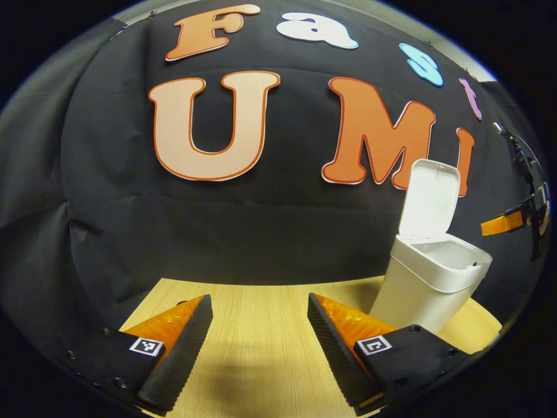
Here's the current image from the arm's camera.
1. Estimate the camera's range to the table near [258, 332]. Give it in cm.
41.2 cm, roughly.
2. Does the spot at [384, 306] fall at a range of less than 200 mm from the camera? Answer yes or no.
no
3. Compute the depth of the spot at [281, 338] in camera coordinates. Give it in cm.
Maybe 39.4 cm.
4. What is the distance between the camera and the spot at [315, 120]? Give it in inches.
Somewhere near 15.7 in.
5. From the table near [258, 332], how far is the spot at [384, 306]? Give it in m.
approx 0.331 m
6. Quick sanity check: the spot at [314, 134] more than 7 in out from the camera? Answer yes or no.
yes
